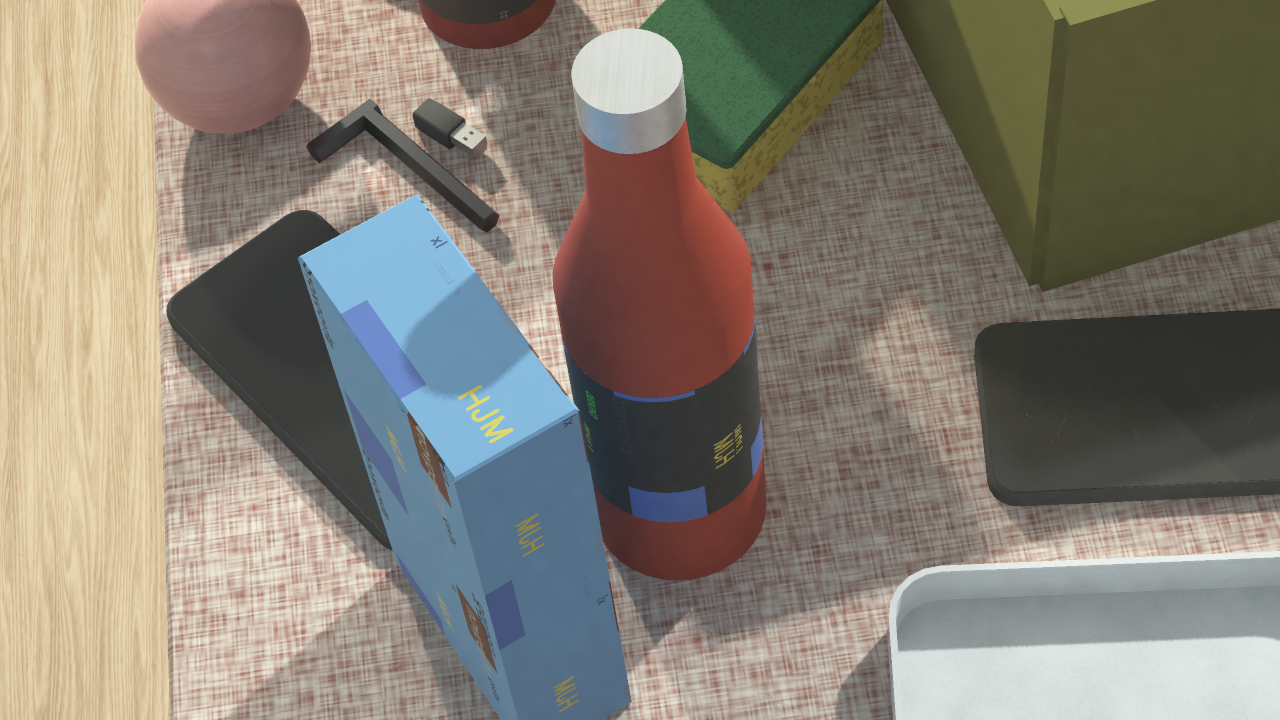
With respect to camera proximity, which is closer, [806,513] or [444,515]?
[444,515]

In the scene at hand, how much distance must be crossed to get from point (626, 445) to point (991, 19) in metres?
0.203

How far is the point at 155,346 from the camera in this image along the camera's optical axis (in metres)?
1.991

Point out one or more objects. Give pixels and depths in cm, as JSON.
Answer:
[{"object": "box", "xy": [472, 466], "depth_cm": 65.6}, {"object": "plug", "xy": [448, 128], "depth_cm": 94.3}]

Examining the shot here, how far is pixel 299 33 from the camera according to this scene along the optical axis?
932mm

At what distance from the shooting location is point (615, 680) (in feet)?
2.607

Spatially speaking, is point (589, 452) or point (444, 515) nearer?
point (444, 515)

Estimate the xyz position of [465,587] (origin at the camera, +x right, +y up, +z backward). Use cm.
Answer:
(-5.2, -6.8, -73.3)

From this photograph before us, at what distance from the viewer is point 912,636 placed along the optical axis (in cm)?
81.6

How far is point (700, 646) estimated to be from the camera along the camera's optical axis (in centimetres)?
82.3

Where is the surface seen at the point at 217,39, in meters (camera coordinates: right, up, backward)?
(-0.156, 0.118, -0.910)

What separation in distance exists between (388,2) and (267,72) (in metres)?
0.091

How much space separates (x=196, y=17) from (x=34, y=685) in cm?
102.8

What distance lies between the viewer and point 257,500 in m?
0.868

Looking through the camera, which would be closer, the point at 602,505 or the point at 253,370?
the point at 602,505

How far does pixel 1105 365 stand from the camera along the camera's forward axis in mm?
863

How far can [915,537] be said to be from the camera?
84.0 cm

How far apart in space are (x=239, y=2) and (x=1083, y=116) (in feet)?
1.038
